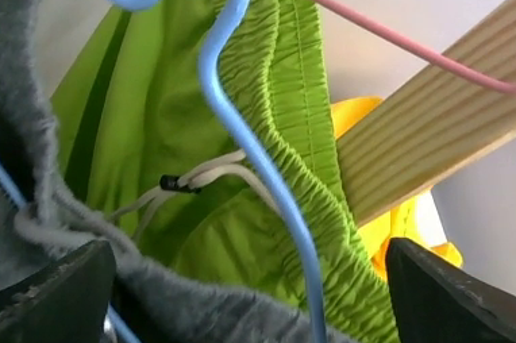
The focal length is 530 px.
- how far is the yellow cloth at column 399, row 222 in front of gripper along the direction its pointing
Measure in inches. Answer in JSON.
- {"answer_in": 9.5}
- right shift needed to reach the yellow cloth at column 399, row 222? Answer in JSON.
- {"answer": true}
